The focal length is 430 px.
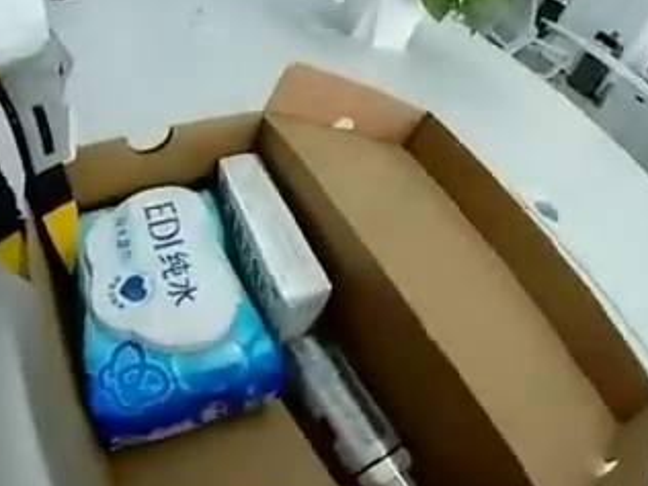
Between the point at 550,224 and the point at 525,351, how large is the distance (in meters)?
0.302

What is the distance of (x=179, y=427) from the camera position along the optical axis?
194 millimetres

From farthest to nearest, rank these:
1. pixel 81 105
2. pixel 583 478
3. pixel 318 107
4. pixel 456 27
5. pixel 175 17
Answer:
1. pixel 456 27
2. pixel 175 17
3. pixel 81 105
4. pixel 318 107
5. pixel 583 478

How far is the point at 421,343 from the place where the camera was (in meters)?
0.189

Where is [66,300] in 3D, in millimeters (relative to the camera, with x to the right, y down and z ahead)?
(-149, 27, 216)

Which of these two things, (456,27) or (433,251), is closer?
(433,251)

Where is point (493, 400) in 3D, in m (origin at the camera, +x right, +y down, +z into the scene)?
(0.076, 0.069, 0.172)

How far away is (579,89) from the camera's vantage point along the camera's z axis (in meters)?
3.182

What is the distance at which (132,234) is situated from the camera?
0.221 metres

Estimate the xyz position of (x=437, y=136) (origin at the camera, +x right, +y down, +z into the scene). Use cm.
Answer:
(9.5, -9.4, 35.4)

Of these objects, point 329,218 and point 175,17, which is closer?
point 329,218

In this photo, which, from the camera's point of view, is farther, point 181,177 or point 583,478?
point 181,177

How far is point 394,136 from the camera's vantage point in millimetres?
364

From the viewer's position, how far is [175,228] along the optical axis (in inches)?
9.06

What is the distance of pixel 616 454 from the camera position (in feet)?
0.617

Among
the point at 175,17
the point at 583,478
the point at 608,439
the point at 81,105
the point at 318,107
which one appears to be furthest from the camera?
the point at 175,17

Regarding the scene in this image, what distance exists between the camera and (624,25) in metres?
3.417

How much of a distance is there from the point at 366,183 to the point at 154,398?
17.7cm

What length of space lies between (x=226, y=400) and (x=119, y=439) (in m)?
0.058

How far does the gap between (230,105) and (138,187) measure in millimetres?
240

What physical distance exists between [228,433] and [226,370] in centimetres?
5.2

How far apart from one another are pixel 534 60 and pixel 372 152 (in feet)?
9.360

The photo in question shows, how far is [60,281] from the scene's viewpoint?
0.706 feet
